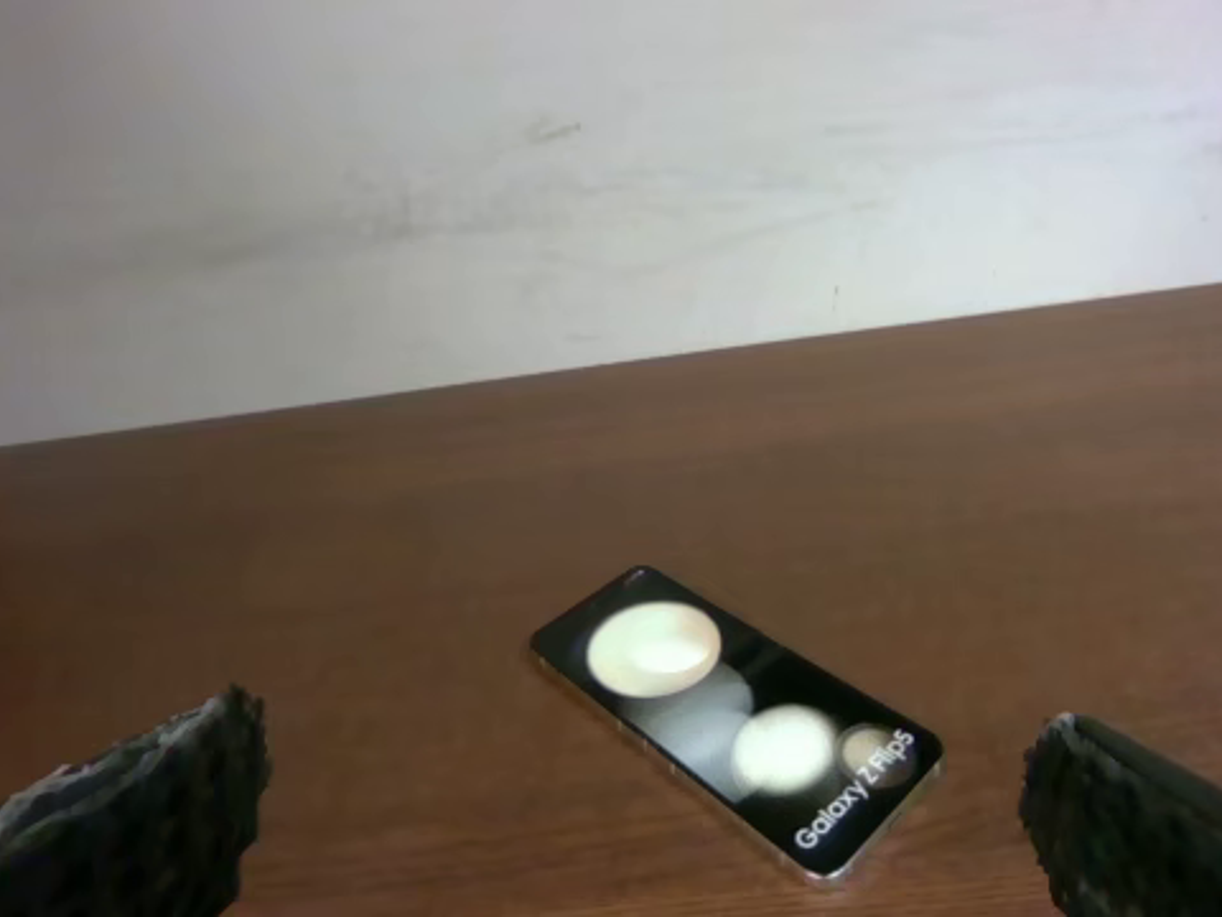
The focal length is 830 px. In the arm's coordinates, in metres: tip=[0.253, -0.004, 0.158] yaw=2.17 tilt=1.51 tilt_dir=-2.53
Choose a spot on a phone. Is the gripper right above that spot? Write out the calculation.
Phone: at (782, 739)
Where the gripper would land: below the picture
Offset right in the picture: about 0.020 m
Offset up in the picture: about 0.144 m
Picture right, in the arm's axes = (cos(yaw), sin(yaw)) = (cos(2.17), sin(2.17)) = (-0.564, 0.826)
Picture up, in the arm's axes = (-sin(yaw), cos(yaw)) = (-0.826, -0.564)
Move = offset right * picture right + offset up * picture up = 0.020 * (-0.564, 0.826) + 0.144 * (-0.826, -0.564) = (-0.130, -0.065) m
Goal = tip + move = (0.253, -0.004) + (-0.130, -0.065) = (0.123, -0.069) m
Distance to move = sqrt((-0.130)^2 + (-0.065)^2) = 0.145 m
Lined up (within 0.02 m)? 0.145 >= 0.02, so no
